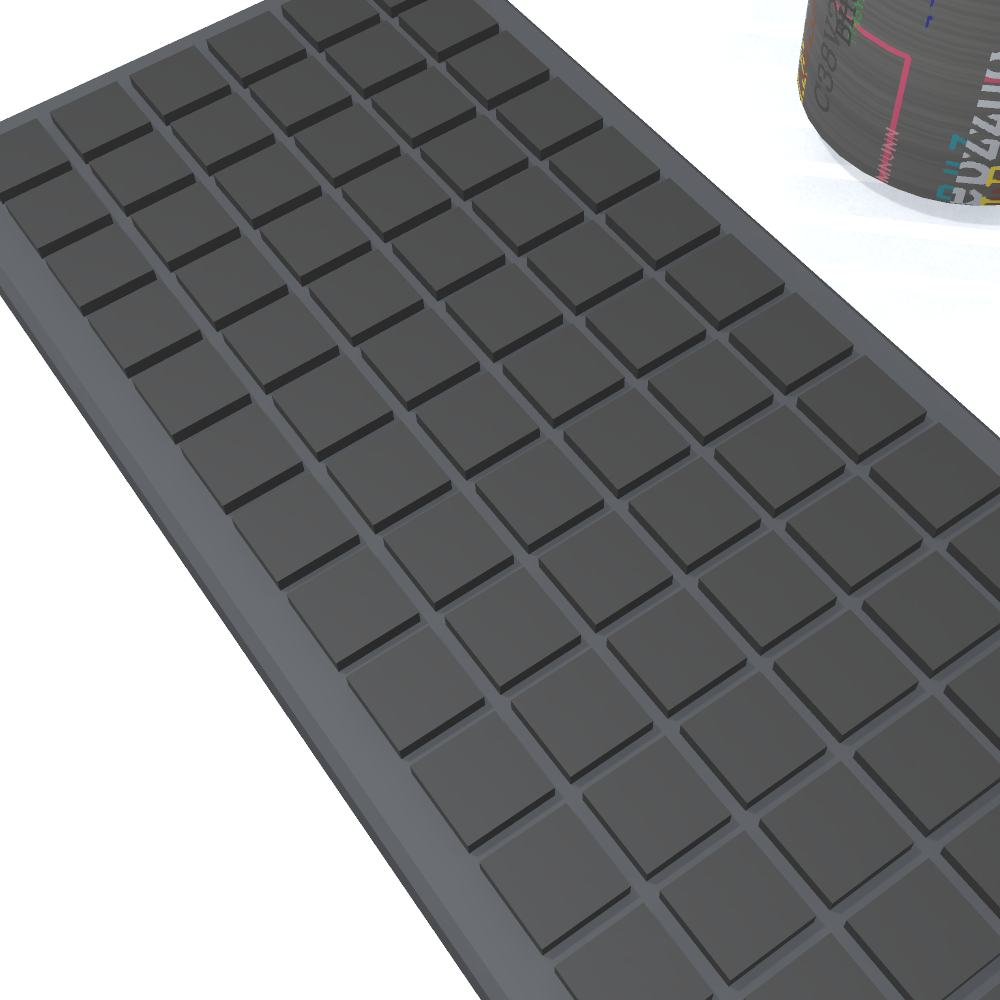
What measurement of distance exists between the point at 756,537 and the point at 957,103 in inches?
3.89

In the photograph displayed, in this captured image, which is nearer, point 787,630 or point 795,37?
point 787,630

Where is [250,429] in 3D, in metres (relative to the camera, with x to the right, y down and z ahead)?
(-0.045, -0.013, 0.271)

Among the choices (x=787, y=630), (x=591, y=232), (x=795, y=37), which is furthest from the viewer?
(x=795, y=37)

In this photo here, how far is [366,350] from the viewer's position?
0.280 meters

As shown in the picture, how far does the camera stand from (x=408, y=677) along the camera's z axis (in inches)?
9.52

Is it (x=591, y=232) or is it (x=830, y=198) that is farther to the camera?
(x=830, y=198)

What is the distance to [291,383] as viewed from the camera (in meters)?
0.280

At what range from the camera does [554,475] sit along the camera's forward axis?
0.861 feet

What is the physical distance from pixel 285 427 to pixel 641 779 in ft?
0.307

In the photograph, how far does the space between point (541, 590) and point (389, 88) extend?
0.128 metres

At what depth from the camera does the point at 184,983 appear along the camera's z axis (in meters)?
0.233

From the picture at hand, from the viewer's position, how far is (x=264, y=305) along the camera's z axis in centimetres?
29.1

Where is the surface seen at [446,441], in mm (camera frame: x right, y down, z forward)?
(-9, -10, 268)

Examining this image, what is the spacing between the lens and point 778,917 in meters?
0.217

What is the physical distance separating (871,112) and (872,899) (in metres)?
0.160

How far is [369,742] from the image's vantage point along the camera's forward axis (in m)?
0.239
